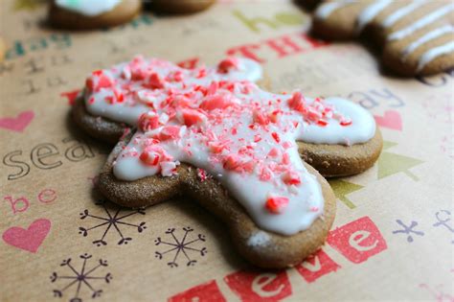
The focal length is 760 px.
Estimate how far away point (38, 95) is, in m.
0.280
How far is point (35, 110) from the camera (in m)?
0.272
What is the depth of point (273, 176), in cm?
21.8
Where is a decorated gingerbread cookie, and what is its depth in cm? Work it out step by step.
Pixel: (229, 149)
Opposite edges: (79, 100), (355, 172)
Size in pixels = √((355 − 79)² + (172 − 100)²) = 285 px
Actual size ≈ 8.7 cm
Depth = focal length × actual size ÷ size in pixels = 760 × 8.7 ÷ 285 = 23.2 cm
